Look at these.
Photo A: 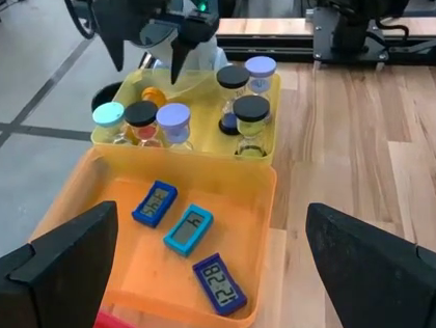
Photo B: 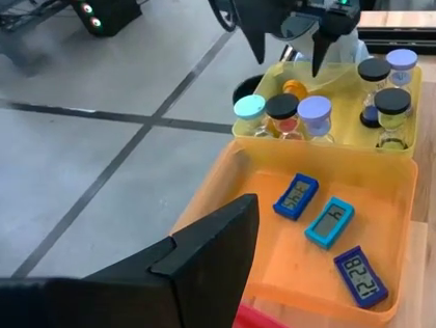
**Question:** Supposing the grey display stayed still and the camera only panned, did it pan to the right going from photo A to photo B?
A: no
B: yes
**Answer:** A

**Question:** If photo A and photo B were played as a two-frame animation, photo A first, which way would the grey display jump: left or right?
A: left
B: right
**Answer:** B

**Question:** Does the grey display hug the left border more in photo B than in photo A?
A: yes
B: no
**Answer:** B

